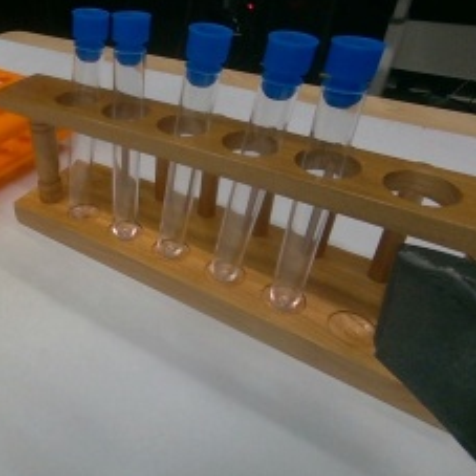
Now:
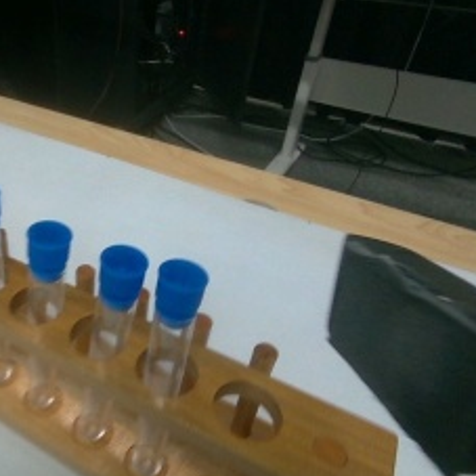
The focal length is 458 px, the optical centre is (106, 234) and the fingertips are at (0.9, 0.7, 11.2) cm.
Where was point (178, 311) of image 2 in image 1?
[351, 80]
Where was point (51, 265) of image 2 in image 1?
[210, 60]
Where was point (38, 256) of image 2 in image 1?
[200, 44]
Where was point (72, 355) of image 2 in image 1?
[228, 153]
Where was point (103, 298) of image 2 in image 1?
[268, 82]
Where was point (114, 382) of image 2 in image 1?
[275, 169]
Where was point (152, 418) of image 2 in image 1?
[317, 200]
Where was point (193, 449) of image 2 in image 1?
[331, 289]
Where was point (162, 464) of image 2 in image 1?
[300, 299]
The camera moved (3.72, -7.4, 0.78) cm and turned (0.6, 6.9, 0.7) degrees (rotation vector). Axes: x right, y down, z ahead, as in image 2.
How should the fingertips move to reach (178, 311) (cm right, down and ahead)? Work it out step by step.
Same point in image 1: (351, 80)
Lens distortion: small
Without the rotation = (351, 80) rotated by (-0.6, -6.9, -0.7) degrees = (282, 91)
Parallax in y = 91 - 311 = -220 px
Pixels from centre = 91 - 234 = -143 px
Depth = (focal length * move down - pixels from centre * move ahead) / parallax = (458 * (-7.4) - (-143) * 0.78) / (-220) = (-3389.2 - (-111.54)) / (-220) = -3277.66 / (-220) = 14.9 cm
Right of the camera = (x - centre x) * depth / focal length = (178 - 106) * 14.9 / 458 = 2.3 cm
Down from the camera = (y - centre y) * depth / focal length = (311 - 234) * 14.9 / 458 = 2.5 cm
From the fingertips = (right, down, depth) - fingertips = (2.3, 2.5, 14.9) - (0.9, 0.7, 11.2) = (1.4, 1.8, 3.7) cm
If I closed now, would that point be between the fingertips? no
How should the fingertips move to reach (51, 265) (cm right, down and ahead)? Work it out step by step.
Same point in image 1: (210, 60)
Lens distortion: small
Without the rotation = (210, 60) rotated by (-0.6, -6.9, -0.7) degrees = (151, 68)
Parallax in y = 68 - 265 = -197 px
Pixels from centre = 68 - 234 = -166 px
Depth = (focal length * move down - pixels from centre * move ahead) / parallax = (458 * (-7.4) - (-166) * 0.78) / (-197) = (-3389.2 - (-129.48)) / (-197) = -3259.72 / (-197) = 16.5 cm
Right of the camera = (x - centre x) * depth / focal length = (51 - 106) * 16.5 / 458 = -2.0 cm
Down from the camera = (y - centre y) * depth / focal length = (265 - 234) * 16.5 / 458 = 1.1 cm
From the fingertips = (right, down, depth) - fingertips = (-2.0, 1.1, 16.5) - (0.9, 0.7, 11.2) = (-2.9, 0.4, 5.3) cm
If I closed now, would that point be between the fingertips? no
